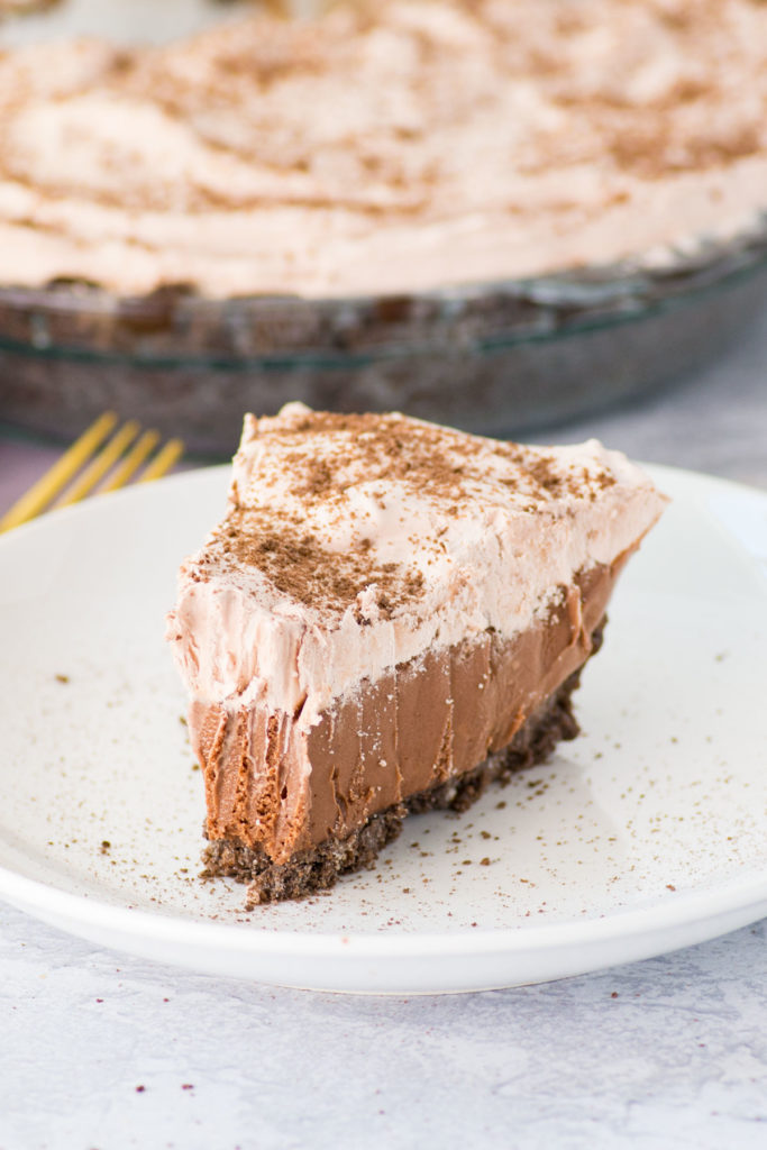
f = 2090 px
the fork tine located at x=100, y=464 or the chocolate cream pie located at x=389, y=627 in front: The chocolate cream pie
width of the chocolate cream pie located at x=389, y=627: 7 centimetres
the chocolate cream pie located at x=389, y=627 to the fork tine located at x=100, y=464 dist: 20 centimetres
